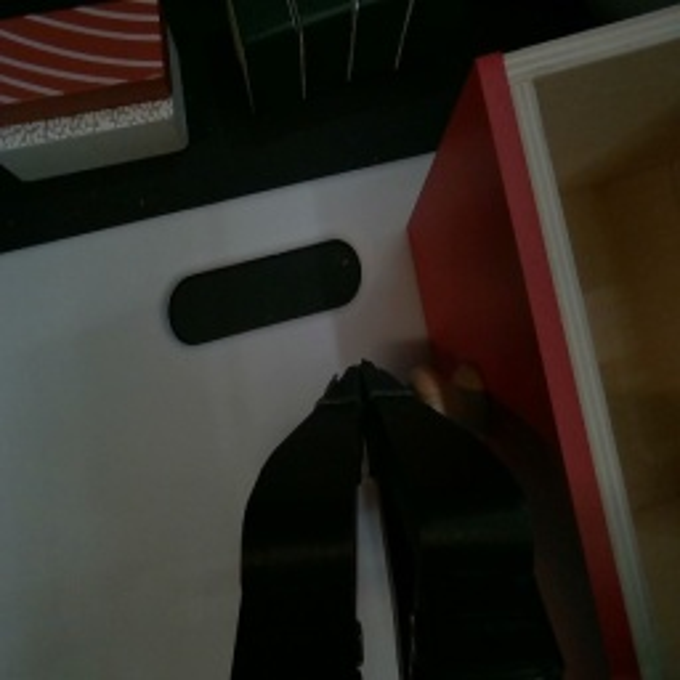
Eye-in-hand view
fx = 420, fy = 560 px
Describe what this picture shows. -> A dark gripper reaches over a white surface with a dark rounded slot, beside an open wooden box, with a patterned box and a dark green striped object at the top.
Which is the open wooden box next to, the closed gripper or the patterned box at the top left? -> The closed gripper.
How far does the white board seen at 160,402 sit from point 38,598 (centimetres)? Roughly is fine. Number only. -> 6
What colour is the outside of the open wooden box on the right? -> The outside of the box is red.
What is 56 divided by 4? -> 56 divided by 4 is 14.
